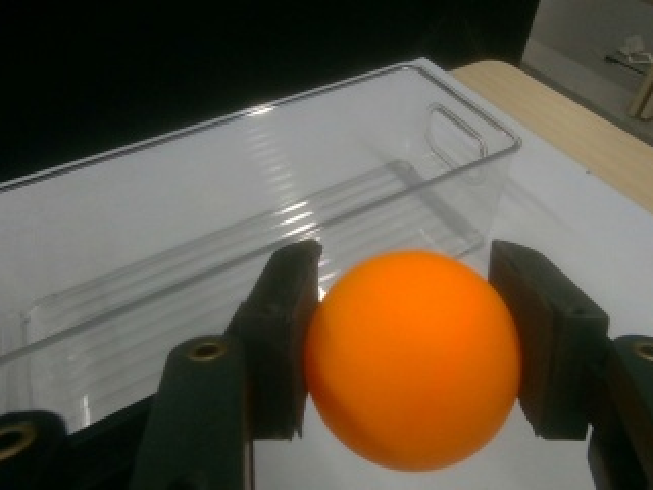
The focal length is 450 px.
Comparing the point at (x=633, y=295) with the orange ball @ (x=413, y=358), the nearer to the camera is the orange ball @ (x=413, y=358).
The point at (x=107, y=223) sits deeper in the scene than the point at (x=362, y=382), by 6.8 inches.
The distance from the camera to the point at (x=398, y=378) is 2.9 inches.
Of the pair the point at (x=605, y=239) and the point at (x=227, y=76), the one farther out is the point at (x=227, y=76).
